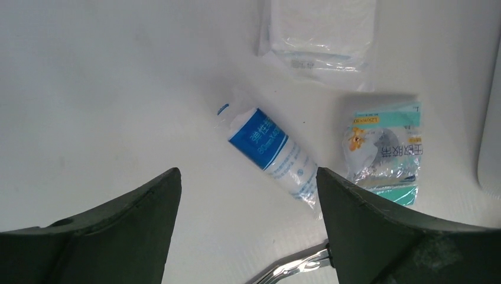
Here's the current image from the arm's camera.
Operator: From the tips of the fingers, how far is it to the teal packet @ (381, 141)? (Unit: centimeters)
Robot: 12.0
